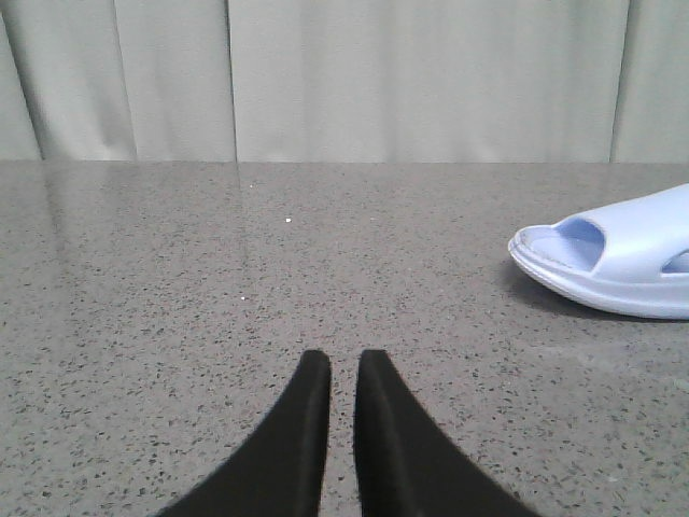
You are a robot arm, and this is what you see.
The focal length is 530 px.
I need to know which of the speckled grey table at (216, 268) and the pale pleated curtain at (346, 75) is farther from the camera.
The pale pleated curtain.
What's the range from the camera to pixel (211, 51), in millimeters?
574 mm.
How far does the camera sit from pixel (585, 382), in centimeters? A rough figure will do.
26 cm.
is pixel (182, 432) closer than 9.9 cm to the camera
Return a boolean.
False
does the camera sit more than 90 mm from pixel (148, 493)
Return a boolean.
True
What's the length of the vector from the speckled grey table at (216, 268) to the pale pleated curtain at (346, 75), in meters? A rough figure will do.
0.31 m.
